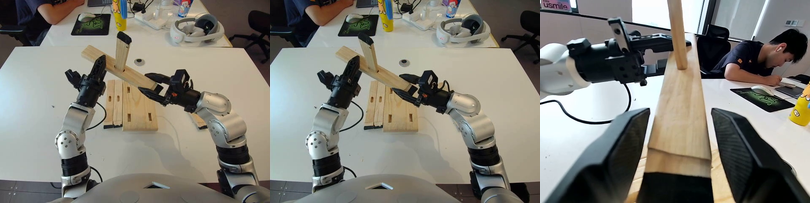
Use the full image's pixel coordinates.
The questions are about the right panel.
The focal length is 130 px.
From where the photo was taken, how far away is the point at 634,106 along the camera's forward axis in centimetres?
42.7

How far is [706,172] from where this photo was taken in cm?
7.3

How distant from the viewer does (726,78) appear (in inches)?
35.76

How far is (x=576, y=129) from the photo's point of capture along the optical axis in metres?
0.311

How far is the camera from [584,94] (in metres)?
0.443

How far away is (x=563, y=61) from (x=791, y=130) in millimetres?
652

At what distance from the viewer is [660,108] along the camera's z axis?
10.6cm

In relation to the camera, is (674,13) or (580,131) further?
(580,131)

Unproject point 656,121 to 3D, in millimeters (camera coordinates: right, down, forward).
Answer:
(-16, 11, 97)

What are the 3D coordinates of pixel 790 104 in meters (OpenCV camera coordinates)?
(0.610, -0.013, 0.689)

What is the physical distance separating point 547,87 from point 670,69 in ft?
0.549

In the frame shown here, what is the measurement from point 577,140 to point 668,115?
0.294 meters

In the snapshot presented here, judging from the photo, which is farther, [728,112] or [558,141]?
[558,141]

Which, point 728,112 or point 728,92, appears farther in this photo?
point 728,92

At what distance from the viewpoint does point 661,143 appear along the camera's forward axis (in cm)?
8.5

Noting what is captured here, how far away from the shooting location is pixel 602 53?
15.4 centimetres

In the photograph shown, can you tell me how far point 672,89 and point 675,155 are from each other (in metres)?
0.062

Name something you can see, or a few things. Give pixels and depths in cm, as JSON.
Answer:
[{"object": "leg", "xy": [681, 110], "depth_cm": 10.2}]
